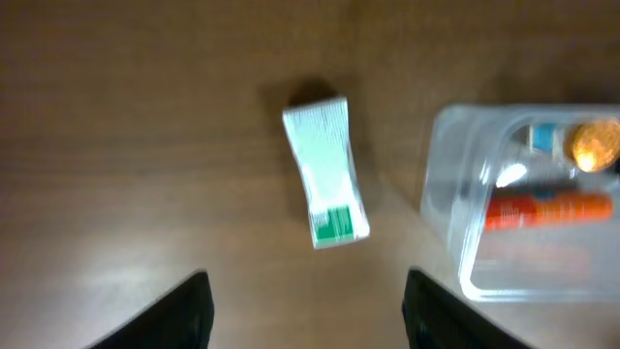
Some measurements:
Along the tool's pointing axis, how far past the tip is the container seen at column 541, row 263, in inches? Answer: Roughly 7.6 in.
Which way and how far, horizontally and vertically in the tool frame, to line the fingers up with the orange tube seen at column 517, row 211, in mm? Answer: The gripper should go 186 mm right and 81 mm down.
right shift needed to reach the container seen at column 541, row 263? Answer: yes
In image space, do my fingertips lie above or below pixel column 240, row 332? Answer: In the camera image, the fingertips are above pixel column 240, row 332.
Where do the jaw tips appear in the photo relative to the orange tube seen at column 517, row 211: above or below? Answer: The jaw tips appear below the orange tube seen at column 517, row 211 in the photo.
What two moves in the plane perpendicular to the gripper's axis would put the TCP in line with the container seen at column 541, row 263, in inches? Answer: Aligning the claw with the container seen at column 541, row 263 in the tool frame takes 9.8 in right and 6.4 in down.
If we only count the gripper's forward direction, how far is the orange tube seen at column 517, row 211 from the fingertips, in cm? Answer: 16.8 cm or so.
